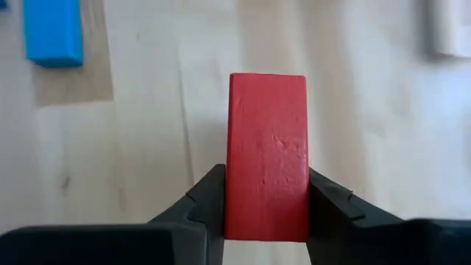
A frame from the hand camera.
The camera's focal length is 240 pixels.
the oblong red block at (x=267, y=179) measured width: 3cm
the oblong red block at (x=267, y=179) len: 6cm
